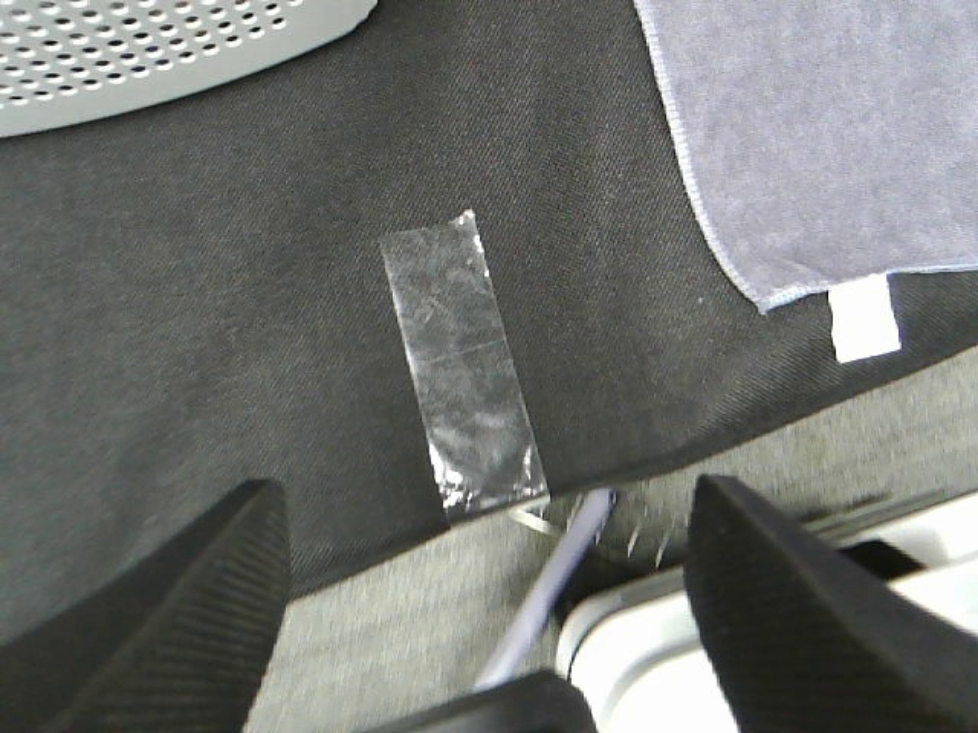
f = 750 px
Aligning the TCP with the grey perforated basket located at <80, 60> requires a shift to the left.
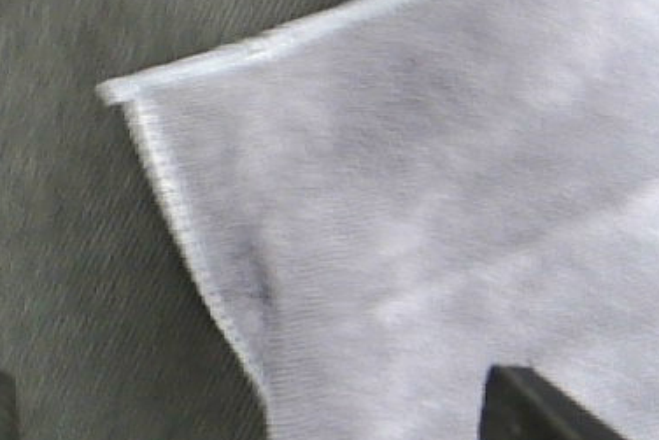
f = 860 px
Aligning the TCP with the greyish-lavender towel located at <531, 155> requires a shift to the right.
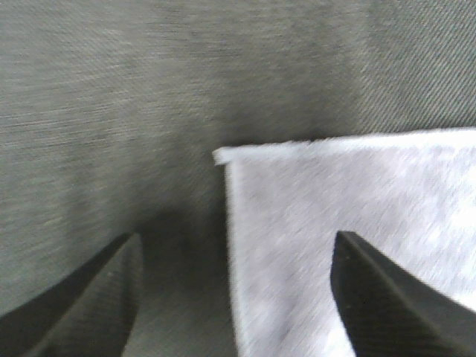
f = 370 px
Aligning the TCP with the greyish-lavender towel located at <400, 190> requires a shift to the right.
